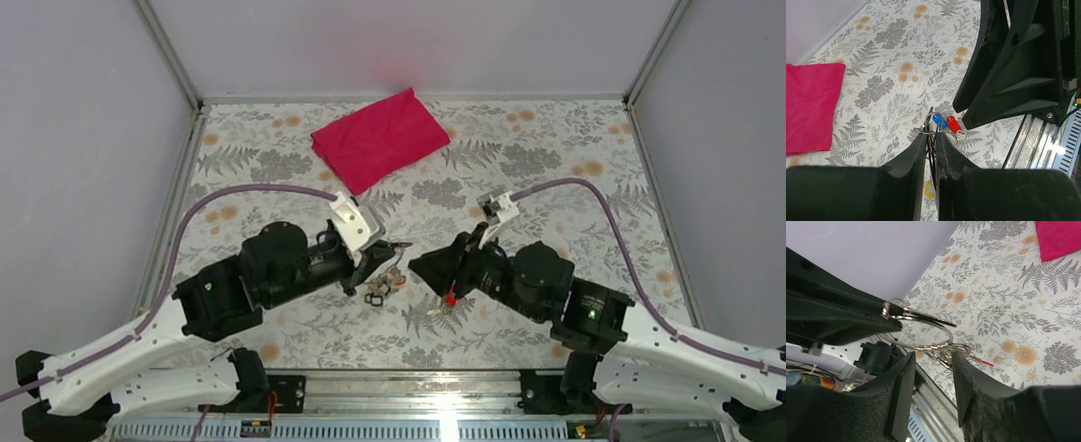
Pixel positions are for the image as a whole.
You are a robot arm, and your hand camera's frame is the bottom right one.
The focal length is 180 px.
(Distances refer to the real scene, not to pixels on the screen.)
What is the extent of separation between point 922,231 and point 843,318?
697mm

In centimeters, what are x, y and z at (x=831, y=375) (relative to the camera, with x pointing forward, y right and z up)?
(74.1, -42.8, -17.6)

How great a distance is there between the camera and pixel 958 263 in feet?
2.01

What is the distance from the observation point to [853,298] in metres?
0.14

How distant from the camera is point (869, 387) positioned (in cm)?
7.7

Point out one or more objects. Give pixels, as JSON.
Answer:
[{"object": "keyring", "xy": [938, 347]}]

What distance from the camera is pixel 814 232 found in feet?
1.75

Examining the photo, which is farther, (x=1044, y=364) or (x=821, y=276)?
(x=1044, y=364)

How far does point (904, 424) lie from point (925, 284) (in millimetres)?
627

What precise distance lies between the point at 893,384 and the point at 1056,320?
1.270 feet

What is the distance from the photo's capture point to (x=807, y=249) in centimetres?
54.5

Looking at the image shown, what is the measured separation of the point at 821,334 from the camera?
0.538 ft

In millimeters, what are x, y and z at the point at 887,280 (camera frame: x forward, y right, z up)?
(726, -192, 212)

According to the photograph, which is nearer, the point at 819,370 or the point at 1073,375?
the point at 1073,375

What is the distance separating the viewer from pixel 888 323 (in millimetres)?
149

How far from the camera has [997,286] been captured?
48.2 cm

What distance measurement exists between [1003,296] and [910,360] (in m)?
0.40

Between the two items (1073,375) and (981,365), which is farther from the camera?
(981,365)
